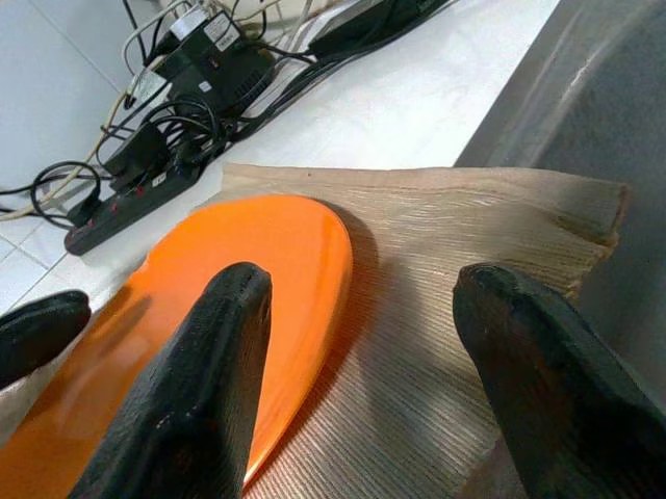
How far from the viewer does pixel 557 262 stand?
0.11 metres

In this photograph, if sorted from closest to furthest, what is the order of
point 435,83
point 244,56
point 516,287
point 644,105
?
point 516,287 < point 644,105 < point 435,83 < point 244,56

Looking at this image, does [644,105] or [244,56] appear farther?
[244,56]

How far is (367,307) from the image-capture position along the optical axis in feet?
0.46

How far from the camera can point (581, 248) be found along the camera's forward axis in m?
0.11

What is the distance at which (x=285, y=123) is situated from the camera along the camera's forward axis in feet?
1.37

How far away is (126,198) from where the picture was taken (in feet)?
1.72

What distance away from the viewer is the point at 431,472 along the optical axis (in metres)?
0.09

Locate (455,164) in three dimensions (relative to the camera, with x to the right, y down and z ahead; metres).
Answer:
(0.056, -0.034, 0.189)

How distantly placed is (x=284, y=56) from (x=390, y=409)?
0.52 m

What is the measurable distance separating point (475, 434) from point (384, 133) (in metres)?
0.20

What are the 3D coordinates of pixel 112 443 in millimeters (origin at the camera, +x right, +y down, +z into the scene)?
(-30, 28, 55)

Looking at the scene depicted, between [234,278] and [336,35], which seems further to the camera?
[336,35]

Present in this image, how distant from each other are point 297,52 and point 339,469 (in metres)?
0.52

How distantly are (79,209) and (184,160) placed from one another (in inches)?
8.33

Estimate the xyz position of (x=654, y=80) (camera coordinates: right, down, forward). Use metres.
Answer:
(0.151, -0.074, 0.192)

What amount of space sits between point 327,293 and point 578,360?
103mm

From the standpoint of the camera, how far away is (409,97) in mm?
277

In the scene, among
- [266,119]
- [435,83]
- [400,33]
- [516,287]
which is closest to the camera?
[516,287]

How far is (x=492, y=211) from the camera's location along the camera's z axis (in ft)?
0.48

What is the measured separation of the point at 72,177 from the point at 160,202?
0.26 m

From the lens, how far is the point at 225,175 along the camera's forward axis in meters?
0.40

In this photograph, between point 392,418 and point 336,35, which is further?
point 336,35
